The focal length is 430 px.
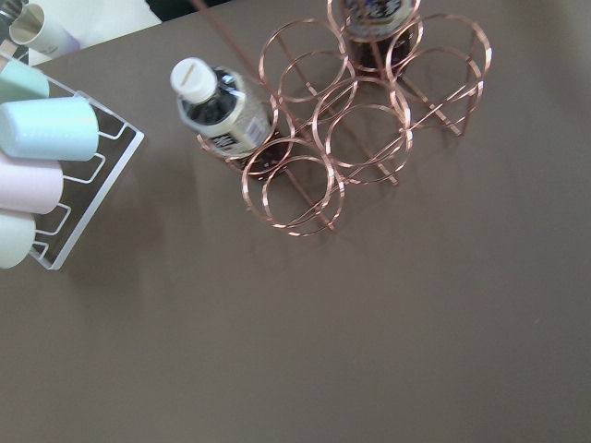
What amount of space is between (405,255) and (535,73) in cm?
24.5

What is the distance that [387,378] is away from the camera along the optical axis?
0.457 metres

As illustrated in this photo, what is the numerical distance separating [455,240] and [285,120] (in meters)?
0.250

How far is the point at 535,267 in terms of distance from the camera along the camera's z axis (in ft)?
1.432

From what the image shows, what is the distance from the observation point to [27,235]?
1.774 feet

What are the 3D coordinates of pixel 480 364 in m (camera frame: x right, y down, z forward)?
(0.187, 0.142, 0.435)

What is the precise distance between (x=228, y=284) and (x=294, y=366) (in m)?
0.125

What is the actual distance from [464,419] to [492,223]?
202 mm

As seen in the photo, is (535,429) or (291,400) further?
(291,400)

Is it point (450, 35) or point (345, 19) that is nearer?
point (345, 19)

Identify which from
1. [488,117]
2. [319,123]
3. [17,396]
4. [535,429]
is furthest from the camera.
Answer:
[17,396]

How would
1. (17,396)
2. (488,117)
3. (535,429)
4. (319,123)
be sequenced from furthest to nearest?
1. (17,396)
2. (319,123)
3. (488,117)
4. (535,429)

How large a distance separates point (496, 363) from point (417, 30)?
381 millimetres

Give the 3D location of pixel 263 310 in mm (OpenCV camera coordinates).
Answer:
(-38, 102, 507)

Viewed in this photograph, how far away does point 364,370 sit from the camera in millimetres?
465

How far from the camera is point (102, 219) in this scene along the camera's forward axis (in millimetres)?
591

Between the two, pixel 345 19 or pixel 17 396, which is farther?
pixel 17 396

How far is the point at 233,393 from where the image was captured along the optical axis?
50.0 centimetres

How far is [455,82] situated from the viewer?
0.492 meters

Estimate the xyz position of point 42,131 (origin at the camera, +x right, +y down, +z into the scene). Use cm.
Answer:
(-29.3, -10.7, 49.6)

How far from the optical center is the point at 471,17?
50.2 cm

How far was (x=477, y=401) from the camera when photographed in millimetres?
430

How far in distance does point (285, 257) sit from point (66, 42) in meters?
0.880
